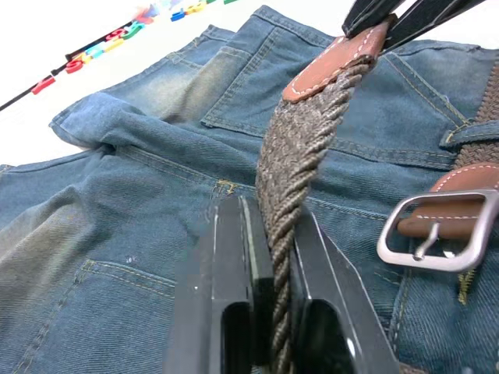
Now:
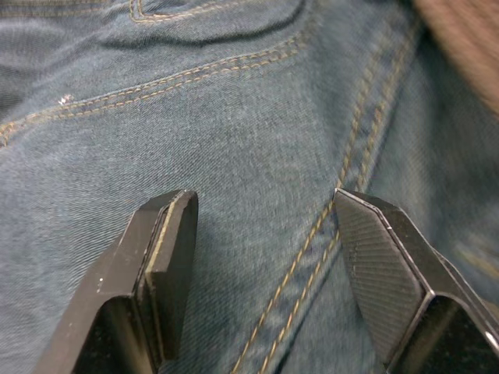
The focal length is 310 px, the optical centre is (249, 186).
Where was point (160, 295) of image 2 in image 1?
on the gripper
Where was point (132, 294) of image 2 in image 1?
on the gripper
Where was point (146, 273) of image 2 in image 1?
on the gripper
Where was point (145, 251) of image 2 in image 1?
on the gripper
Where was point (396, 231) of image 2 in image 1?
on the gripper
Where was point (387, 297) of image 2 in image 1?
on the gripper
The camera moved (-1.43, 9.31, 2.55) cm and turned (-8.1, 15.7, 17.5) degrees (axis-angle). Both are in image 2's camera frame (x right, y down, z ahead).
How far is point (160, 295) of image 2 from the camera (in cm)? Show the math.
Match in image 1: it moves with the camera, so can't triangulate
Depth ≈ 6.1 cm
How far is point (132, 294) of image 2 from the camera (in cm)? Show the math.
Match in image 1: it moves with the camera, so can't triangulate
Depth ≈ 5.6 cm
